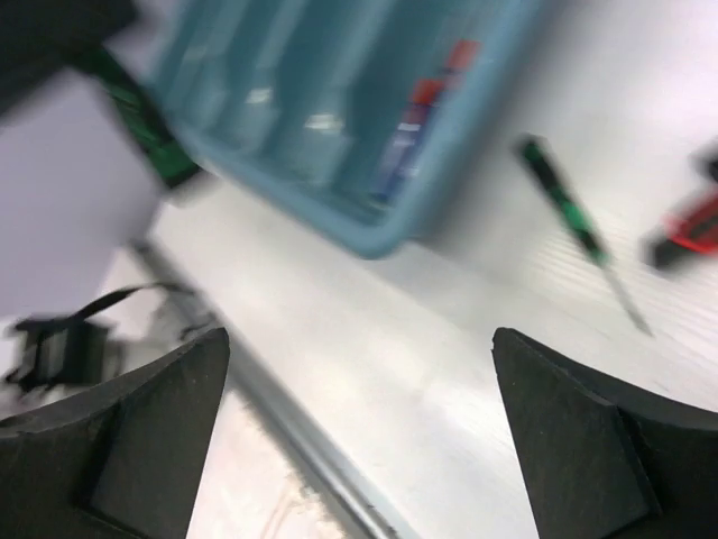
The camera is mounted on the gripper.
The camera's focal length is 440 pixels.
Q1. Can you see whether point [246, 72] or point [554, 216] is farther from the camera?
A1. Point [246, 72]

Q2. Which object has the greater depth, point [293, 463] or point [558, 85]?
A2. Point [293, 463]

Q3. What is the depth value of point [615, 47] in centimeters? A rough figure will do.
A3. 29 cm

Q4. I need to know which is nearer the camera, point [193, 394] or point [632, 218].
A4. Point [193, 394]

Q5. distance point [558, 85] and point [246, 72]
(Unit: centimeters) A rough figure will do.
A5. 36 cm

